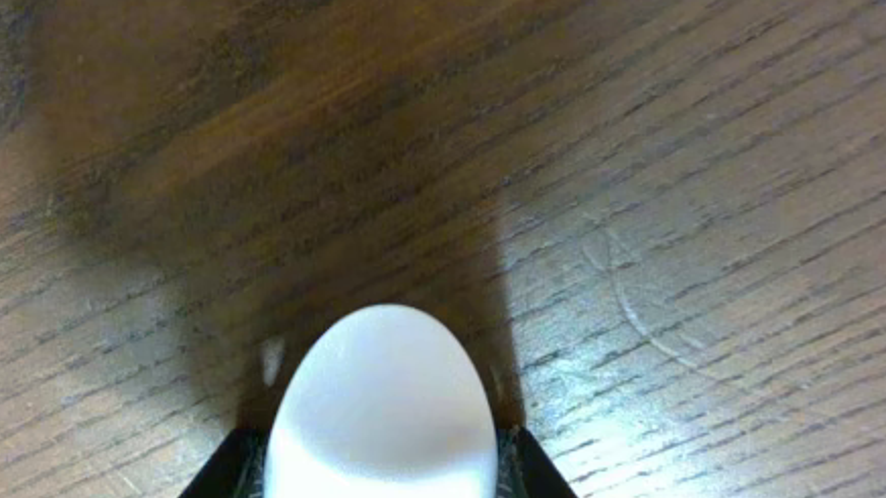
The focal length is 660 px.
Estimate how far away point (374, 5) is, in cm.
7.1
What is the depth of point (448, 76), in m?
0.07
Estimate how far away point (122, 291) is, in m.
0.09
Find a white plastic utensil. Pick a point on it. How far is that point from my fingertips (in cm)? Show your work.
Where the fingertips would meet: at (374, 481), depth ≈ 9.5 cm
White plastic utensil: at (378, 462), depth ≈ 9.0 cm
Forward = object depth - fingertip depth = 9.0 - 9.5 = -0.5 cm
Right of the fingertips ≈ 0.1 cm
Down from the fingertips ≈ -0.4 cm
Total distance = √(forward² + right² + down²) = √((-0.5)² + 0.1² + (-0.4)²) = 0.6 cm
